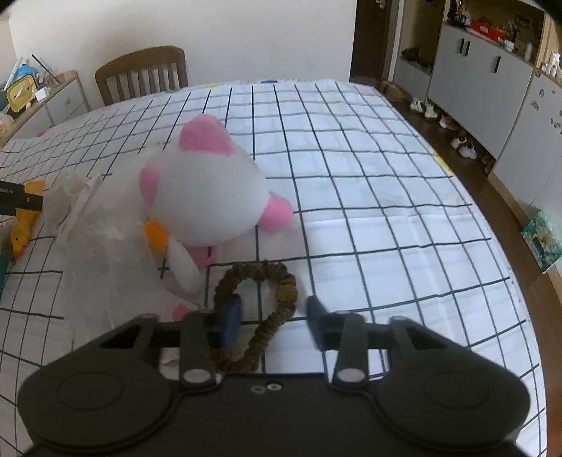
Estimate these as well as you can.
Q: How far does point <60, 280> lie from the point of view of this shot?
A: 0.183 meters.
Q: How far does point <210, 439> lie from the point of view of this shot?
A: 0.037 meters.
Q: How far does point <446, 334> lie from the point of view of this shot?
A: 0.154 meters.
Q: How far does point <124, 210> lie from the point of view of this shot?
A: 0.166 meters.
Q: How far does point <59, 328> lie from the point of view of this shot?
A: 0.155 meters.
